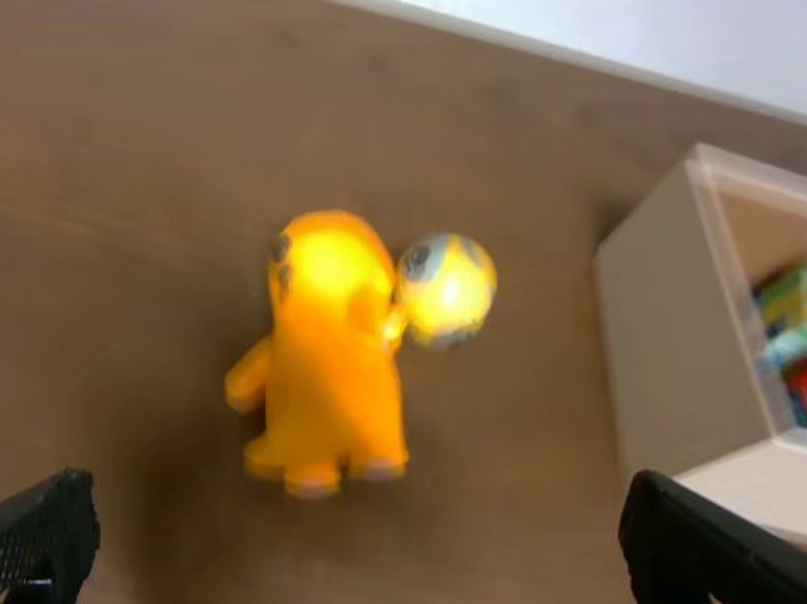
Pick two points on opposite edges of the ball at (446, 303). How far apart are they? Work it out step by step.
Real span ≈ 6.4 cm
Edges: (446, 233), (446, 346)
Span in the image = 346 − 233 = 113 px
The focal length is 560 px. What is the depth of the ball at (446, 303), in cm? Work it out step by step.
Distance from the camera = focal length × real span / span in the image = 560 × 6.4 / 113 = 31.7 cm
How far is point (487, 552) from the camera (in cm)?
28.1
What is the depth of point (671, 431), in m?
0.29
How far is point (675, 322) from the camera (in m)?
0.31
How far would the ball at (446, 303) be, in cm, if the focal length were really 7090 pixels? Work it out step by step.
Distance from the camera = focal length × real span / span in the image = 7090 × 6.4 / 113 = 401.6 cm
